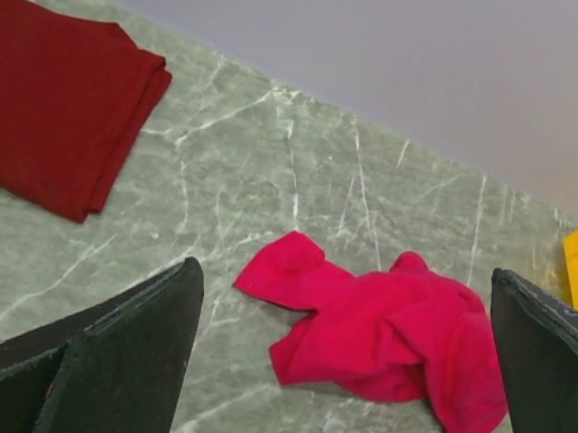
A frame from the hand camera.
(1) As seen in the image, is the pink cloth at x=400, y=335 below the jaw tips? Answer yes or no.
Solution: Yes
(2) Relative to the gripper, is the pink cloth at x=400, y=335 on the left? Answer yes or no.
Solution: No
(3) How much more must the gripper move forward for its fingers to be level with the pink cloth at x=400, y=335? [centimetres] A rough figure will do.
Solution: 16cm
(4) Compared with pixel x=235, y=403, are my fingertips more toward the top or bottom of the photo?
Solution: Top
